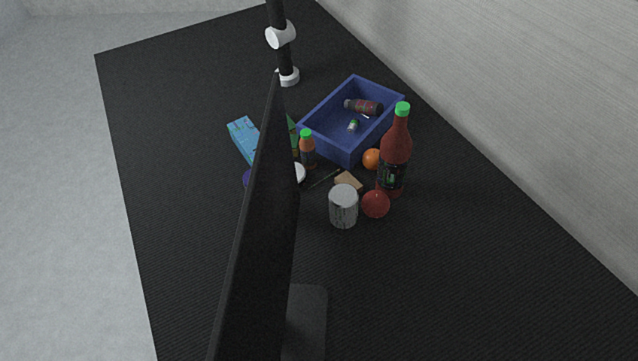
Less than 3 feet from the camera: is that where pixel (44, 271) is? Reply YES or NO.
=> NO
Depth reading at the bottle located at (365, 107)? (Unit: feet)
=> 3.7 feet
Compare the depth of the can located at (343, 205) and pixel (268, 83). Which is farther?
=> Pixel (268, 83)
